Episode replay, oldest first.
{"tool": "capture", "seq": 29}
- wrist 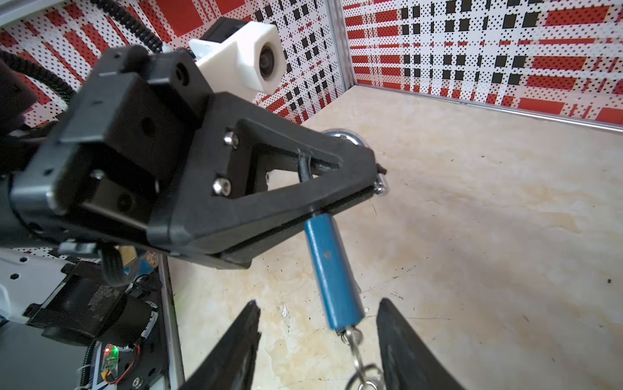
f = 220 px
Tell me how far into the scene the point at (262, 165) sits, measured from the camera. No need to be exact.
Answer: about 0.12 metres
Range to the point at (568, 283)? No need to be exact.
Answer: about 0.24 metres
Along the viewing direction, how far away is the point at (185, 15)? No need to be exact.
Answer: about 0.48 metres
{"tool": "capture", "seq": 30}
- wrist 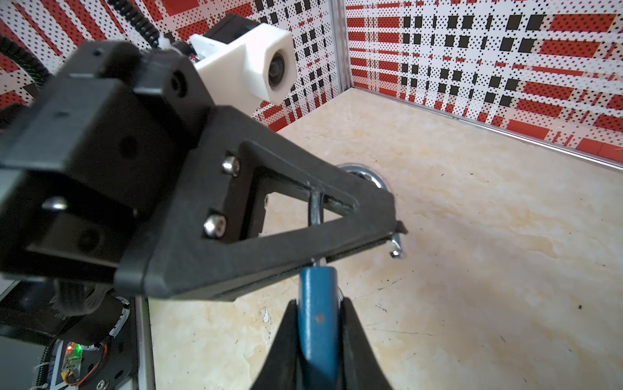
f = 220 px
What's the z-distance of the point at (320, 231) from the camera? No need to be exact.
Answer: about 0.08 metres
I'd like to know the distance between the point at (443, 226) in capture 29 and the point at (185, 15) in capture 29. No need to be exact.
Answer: about 0.65 metres
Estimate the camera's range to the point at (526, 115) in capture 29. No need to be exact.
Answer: about 0.42 metres
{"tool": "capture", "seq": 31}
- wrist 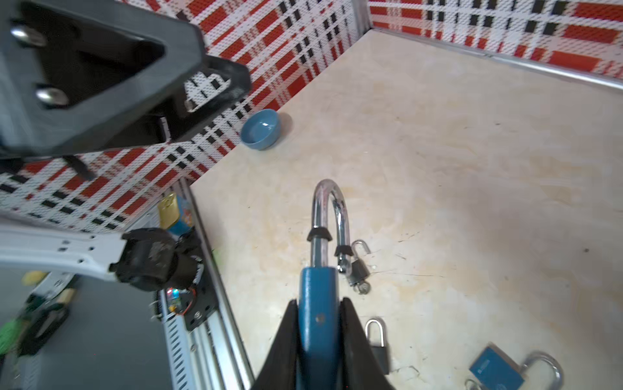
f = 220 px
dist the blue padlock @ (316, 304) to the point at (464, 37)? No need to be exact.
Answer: about 0.70 metres
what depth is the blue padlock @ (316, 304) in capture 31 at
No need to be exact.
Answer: about 0.07 metres
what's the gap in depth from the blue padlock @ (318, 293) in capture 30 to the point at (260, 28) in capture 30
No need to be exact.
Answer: about 0.05 metres
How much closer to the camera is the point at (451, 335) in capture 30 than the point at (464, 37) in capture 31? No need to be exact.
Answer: 0.28 metres
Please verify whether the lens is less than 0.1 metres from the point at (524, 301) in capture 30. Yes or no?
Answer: no
